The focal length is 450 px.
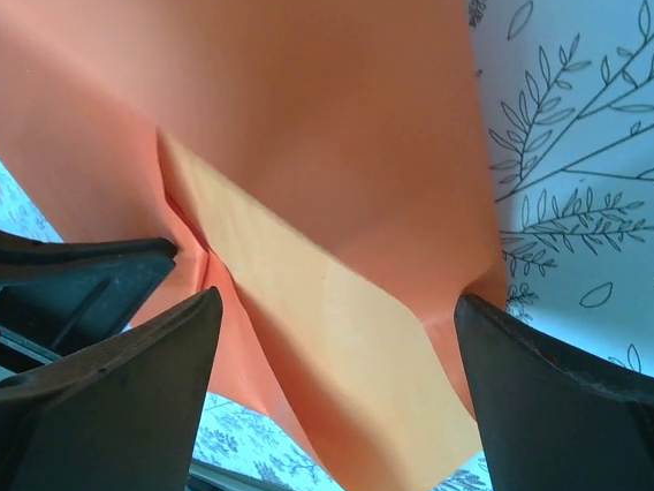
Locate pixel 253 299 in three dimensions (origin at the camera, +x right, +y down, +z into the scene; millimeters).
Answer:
(-40, 30, 254)

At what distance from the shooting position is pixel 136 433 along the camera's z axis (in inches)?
3.58

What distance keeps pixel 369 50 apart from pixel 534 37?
0.158 ft

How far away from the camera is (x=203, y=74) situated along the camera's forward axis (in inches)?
7.64

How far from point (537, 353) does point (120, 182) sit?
27.1 centimetres

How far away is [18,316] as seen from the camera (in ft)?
0.826

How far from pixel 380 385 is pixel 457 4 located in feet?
0.529

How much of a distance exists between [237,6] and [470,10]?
0.291 feet

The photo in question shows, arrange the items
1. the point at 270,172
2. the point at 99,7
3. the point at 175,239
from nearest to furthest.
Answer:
the point at 270,172 < the point at 99,7 < the point at 175,239

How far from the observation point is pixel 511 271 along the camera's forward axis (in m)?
0.139

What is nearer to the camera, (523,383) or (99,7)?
(523,383)

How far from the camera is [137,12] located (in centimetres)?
20.1

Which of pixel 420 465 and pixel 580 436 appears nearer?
pixel 580 436

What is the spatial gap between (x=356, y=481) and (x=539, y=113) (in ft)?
0.704

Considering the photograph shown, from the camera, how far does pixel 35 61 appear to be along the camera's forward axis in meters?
0.280

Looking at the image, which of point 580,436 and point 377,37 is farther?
point 377,37

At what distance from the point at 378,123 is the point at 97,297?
200 millimetres

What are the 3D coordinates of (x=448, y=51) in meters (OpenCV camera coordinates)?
(0.033, -0.052, 0.120)

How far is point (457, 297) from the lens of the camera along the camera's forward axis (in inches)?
6.14

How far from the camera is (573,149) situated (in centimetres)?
11.0

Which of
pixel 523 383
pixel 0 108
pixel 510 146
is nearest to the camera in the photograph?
pixel 523 383

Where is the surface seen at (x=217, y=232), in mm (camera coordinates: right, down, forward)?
(-60, -7, 248)

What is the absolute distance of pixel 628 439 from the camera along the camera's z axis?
0.059 meters
